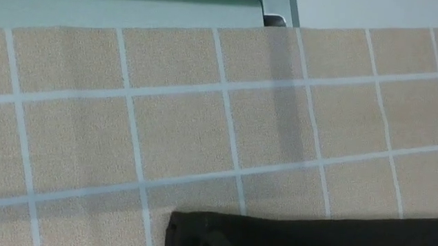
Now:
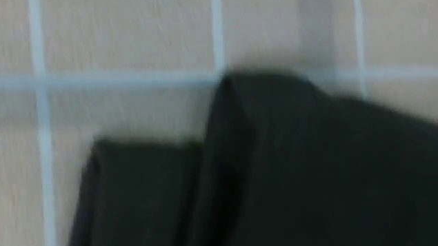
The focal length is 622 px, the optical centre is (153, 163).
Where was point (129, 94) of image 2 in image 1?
[187, 187]
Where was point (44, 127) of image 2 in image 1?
[145, 208]
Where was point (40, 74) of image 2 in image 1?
[140, 181]
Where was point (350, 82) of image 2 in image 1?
[313, 169]
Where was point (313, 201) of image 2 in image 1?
[296, 241]
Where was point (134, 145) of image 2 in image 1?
[192, 215]
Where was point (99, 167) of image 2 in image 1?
[174, 228]
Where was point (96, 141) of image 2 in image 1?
[172, 212]
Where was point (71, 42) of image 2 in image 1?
[155, 162]
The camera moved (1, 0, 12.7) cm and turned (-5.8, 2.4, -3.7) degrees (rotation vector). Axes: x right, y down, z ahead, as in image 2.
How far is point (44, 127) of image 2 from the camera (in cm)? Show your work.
In image 1: (145, 208)
Lens distortion: small
Corrected for the turn = (145, 208) rotated by (5.8, -2.4, 3.7) degrees = (118, 144)
Shift in x = 118 - 44 = 74 px
Pixels from centre = 118 - 153 = -35 px
Depth = (focal length · move right - pixels from centre · move ahead) / shift = (622 · 1 - (-35) · 12.7) / 74 = (622 - (-444.5)) / 74 = 1066.5 / 74 = 14.4 cm
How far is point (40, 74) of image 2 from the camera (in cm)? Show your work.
In image 1: (140, 181)
Lens distortion: small
Corrected for the turn = (140, 181) rotated by (5.8, -2.4, 3.7) degrees = (115, 116)
Shift in x = 115 - 40 = 75 px
Pixels from centre = 115 - 153 = -38 px
Depth = (focal length · move right - pixels from centre · move ahead) / shift = (622 · 1 - (-38) · 12.7) / 75 = (622 - (-482.6)) / 75 = 1104.6 / 75 = 14.7 cm
